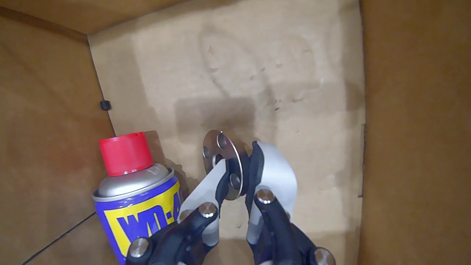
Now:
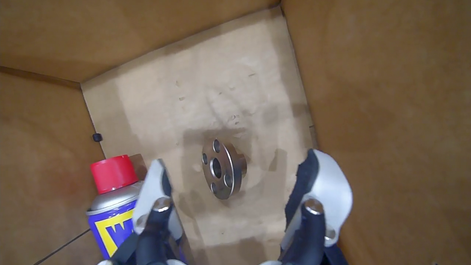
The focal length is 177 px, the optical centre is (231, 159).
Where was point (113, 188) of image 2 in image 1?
[125, 172]
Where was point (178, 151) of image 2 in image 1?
[202, 133]
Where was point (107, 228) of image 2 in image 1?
[118, 219]
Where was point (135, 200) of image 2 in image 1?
[153, 190]
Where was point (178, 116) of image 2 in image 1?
[207, 91]
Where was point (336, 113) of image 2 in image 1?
[418, 120]
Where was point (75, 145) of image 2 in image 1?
[80, 113]
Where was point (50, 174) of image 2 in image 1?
[50, 149]
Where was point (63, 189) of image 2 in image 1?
[65, 167]
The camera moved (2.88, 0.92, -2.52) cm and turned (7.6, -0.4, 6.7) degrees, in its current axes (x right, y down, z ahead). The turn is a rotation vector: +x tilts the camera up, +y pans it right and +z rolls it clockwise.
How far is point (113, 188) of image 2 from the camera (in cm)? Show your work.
Same point in image 1: (125, 172)
Lens distortion: small
Corrected for the turn = (125, 172) rotated by (-7.6, 0.4, -6.7) degrees = (128, 208)
Disparity in y = 208 − 188 = 20 px
Pixels from centre = 208 − 159 = 49 px
Depth = (focal length × move down − pixels from centre × move ahead) / disparity = (177 × 0.92 − 49 × (-2.52)) / 20 = (162.84 − (-123.48)) / 20 = 286.32 / 20 = 14.3 cm
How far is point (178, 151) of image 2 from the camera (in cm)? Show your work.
Same point in image 1: (202, 133)
Lens distortion: small
Corrected for the turn = (202, 133) rotated by (-7.6, 0.4, -6.7) degrees = (202, 160)
Disparity in x = 202 − 178 = 24 px
Pixels from centre = 202 − 231 = -29 px
Depth = (focal length × move right − pixels from centre × move ahead) / disparity = (177 × 2.88 − (-29) × (-2.52)) / 24 = (509.76 − 73.08) / 24 = 436.68 / 24 = 18.2 cm
